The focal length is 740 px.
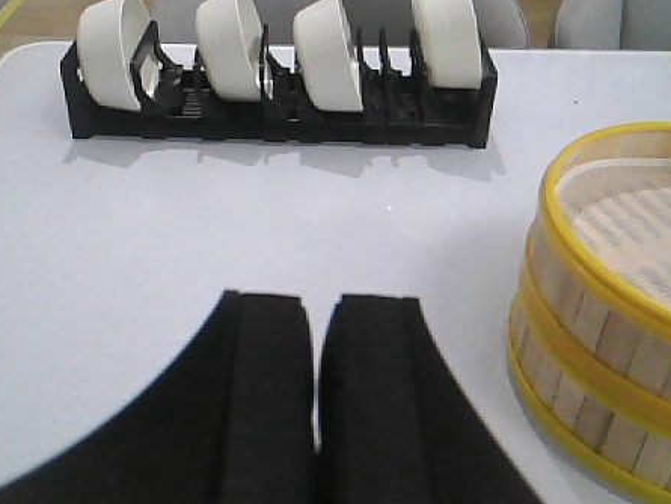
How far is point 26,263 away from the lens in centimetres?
56.4

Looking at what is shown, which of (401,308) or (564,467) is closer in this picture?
(401,308)

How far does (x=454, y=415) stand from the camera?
91 mm

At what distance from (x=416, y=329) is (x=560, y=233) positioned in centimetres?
32.1

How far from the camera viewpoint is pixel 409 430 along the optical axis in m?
0.09

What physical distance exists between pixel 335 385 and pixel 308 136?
0.63m

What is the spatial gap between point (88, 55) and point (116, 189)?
129 millimetres

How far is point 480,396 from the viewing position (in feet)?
1.59

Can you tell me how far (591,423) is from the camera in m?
0.43

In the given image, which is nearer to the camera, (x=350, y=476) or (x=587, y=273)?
(x=350, y=476)

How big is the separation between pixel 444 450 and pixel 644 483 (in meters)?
0.39

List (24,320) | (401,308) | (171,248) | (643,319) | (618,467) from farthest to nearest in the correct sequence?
(171,248) → (24,320) → (618,467) → (643,319) → (401,308)

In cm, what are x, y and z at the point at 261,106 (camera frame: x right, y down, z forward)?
(-7.2, -14.1, 70.6)

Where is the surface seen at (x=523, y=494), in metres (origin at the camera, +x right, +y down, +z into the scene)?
(0.019, 0.025, 0.080)

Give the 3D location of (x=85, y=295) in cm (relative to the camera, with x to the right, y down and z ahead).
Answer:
(-18.2, 3.1, 53.9)

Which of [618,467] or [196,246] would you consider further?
[196,246]

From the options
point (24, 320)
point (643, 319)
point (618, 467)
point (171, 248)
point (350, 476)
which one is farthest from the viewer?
point (171, 248)

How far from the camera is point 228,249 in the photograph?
23.04 inches

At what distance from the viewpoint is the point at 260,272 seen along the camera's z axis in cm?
56.7

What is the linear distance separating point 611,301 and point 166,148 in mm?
449

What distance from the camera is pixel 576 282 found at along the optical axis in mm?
403

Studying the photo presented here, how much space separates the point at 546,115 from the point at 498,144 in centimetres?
8.6

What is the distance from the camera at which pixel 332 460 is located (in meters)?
0.08
